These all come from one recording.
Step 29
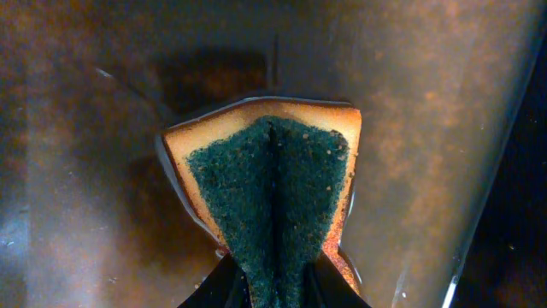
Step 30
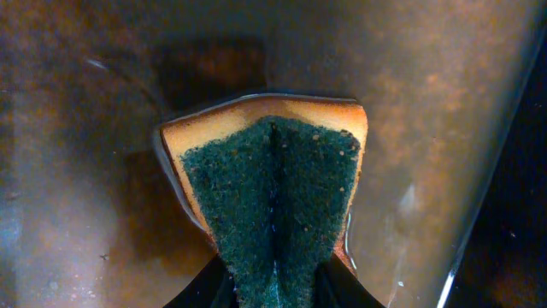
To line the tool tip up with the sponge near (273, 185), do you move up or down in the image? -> up
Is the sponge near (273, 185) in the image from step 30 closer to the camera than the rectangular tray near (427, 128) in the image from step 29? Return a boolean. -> true
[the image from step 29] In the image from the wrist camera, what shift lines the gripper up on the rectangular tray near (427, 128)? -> right: 2.3 in, up: 1.4 in
